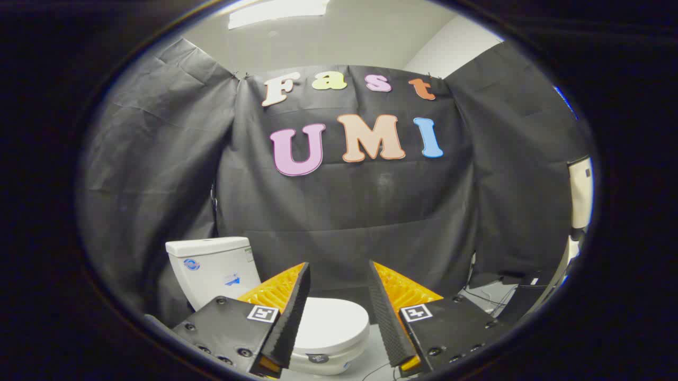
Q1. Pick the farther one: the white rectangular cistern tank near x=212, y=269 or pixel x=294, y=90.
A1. Pixel x=294, y=90 is further.

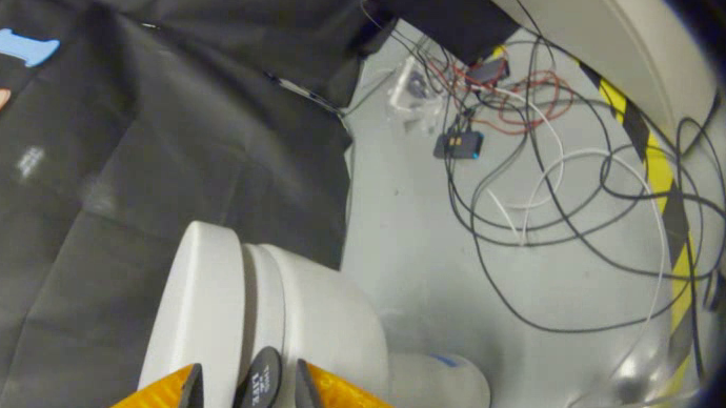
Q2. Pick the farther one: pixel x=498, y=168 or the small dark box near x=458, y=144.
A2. The small dark box near x=458, y=144 is further.

